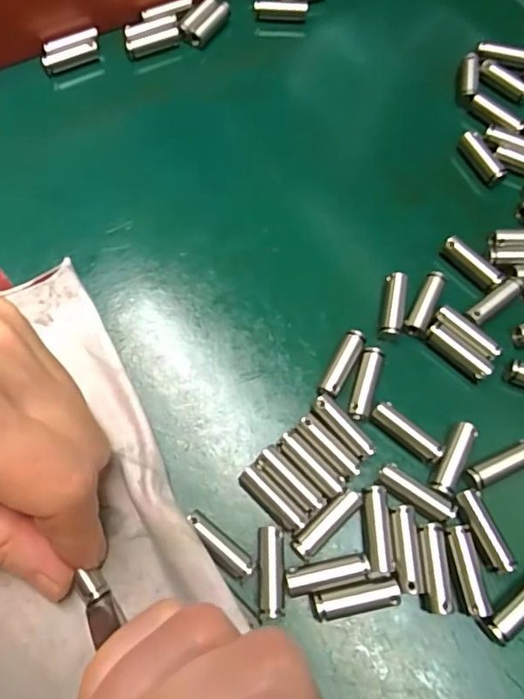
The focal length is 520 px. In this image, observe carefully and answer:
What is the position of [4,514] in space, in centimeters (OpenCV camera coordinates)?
(-6.9, 4.4, 13.9)

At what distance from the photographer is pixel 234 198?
1.671ft

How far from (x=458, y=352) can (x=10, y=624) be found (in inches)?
6.38

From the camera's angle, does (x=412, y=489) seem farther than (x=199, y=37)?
No

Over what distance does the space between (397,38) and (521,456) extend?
0.328 metres

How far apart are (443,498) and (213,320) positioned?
1.342 ft

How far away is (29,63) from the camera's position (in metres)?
0.235

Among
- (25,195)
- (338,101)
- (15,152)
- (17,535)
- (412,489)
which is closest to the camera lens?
(17,535)

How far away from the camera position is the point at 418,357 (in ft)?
0.626

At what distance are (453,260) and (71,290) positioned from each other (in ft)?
0.467

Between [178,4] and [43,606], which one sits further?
[178,4]

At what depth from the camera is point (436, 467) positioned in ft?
0.549

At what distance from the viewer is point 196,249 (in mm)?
528

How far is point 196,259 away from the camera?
532 millimetres

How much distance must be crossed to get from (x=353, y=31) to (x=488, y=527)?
35.3 cm

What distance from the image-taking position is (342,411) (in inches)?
6.78

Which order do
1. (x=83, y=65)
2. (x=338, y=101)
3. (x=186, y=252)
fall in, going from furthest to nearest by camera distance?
(x=186, y=252) → (x=338, y=101) → (x=83, y=65)

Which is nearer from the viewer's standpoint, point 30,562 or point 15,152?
point 30,562

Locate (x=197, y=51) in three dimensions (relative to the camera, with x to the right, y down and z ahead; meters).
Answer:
(-0.030, -0.140, 0.244)

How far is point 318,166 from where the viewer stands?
47.7 cm

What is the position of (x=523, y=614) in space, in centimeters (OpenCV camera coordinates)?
(7.4, 7.5, 15.1)

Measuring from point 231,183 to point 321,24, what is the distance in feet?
0.542

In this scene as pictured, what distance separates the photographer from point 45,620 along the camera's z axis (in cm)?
14.9
